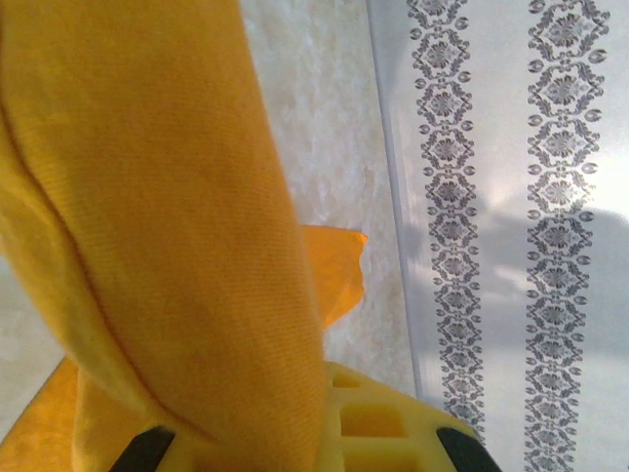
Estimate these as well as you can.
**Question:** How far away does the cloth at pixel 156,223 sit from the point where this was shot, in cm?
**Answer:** Approximately 6.0 cm.

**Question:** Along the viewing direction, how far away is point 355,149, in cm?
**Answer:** Approximately 49.0 cm.

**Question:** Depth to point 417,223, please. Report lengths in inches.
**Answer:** Approximately 24.2 in.

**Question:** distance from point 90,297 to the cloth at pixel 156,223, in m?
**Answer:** Approximately 0.015 m.

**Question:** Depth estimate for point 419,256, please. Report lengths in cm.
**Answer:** Approximately 63.8 cm.

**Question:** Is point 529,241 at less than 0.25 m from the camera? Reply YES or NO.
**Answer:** NO.

